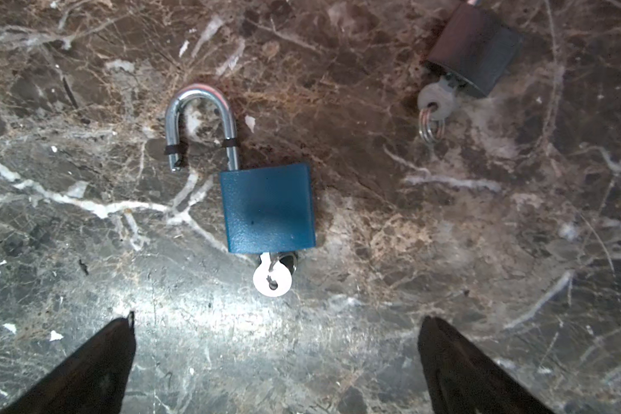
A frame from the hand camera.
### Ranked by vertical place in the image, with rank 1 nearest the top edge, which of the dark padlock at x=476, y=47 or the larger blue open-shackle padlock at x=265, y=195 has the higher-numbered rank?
the larger blue open-shackle padlock

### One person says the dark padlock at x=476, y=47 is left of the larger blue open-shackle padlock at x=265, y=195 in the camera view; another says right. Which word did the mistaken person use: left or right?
left

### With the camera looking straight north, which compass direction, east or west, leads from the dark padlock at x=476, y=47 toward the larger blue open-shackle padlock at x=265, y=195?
west

